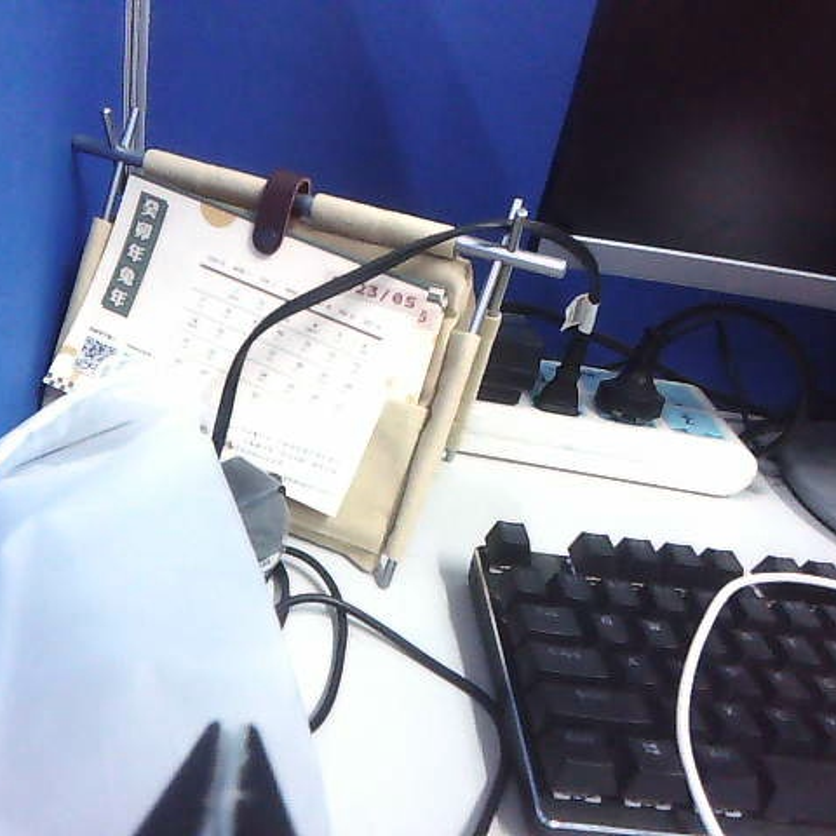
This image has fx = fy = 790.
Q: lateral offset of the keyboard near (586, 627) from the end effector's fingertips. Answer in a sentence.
Lining my fingers up with the keyboard near (586, 627) takes a sideways move of 0.115 m right.

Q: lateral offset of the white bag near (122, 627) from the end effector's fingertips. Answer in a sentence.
Lining my fingers up with the white bag takes a sideways move of 0.048 m left.

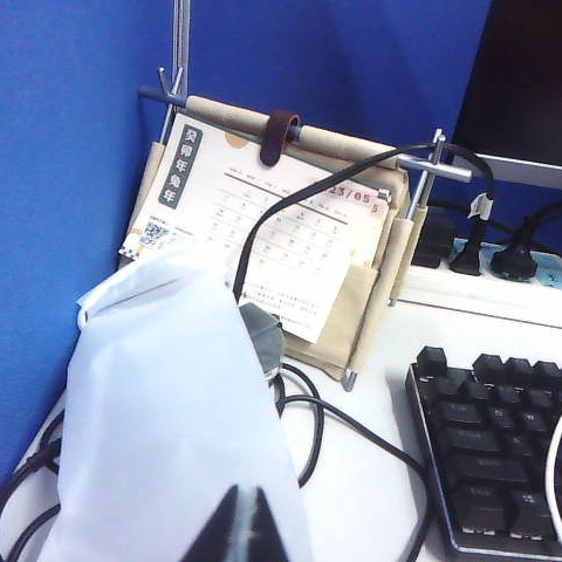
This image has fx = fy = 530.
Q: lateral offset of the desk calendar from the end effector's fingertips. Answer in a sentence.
Lining my fingers up with the desk calendar takes a sideways move of 0.054 m left.

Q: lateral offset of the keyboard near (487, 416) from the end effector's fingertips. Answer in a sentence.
Lining my fingers up with the keyboard takes a sideways move of 0.117 m right.

